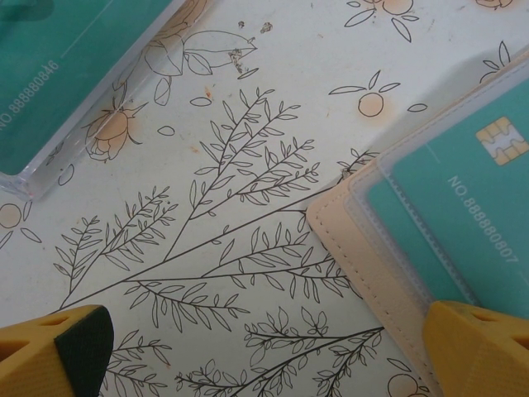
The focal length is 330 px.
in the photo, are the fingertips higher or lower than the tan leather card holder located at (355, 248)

lower

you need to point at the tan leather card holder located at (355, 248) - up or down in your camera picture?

up

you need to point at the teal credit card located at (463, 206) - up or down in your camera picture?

up

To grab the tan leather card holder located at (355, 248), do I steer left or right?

right

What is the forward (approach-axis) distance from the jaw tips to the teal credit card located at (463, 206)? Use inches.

0.6

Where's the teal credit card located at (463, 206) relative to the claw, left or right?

right

